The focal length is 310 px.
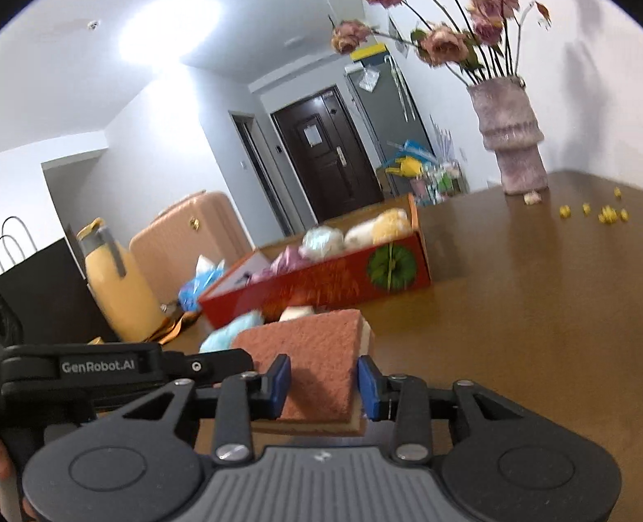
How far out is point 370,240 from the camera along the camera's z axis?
1.625 feet

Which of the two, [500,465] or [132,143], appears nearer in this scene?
[500,465]

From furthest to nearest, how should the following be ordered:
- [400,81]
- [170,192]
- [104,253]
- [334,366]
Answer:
1. [170,192]
2. [400,81]
3. [104,253]
4. [334,366]

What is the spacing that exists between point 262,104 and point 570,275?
5.254 m

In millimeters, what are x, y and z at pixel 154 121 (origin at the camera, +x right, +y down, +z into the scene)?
(-1827, -1587, 2749)

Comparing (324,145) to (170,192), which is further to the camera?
(324,145)

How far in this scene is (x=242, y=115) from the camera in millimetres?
3758

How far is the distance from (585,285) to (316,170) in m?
4.927

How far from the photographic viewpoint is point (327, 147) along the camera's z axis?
4.729m

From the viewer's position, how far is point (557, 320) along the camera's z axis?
0.631 feet

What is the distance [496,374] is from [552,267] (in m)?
0.164

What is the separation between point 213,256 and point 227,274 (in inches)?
8.44

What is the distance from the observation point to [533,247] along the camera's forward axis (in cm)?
31.4

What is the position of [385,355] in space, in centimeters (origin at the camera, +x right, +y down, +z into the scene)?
(5.7, 8.3, 25.8)

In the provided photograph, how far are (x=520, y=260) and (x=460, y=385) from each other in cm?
29.2

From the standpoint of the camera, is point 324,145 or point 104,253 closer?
point 104,253

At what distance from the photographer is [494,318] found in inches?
9.30

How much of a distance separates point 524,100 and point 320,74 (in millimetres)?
4685

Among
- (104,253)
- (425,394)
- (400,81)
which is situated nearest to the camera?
(425,394)

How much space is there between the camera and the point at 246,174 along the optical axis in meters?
3.413

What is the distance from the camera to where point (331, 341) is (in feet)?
0.479

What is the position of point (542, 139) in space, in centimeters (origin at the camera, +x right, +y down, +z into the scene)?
(43.2, -25.5, 45.3)

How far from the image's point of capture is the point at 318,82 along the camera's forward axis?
4.313 m
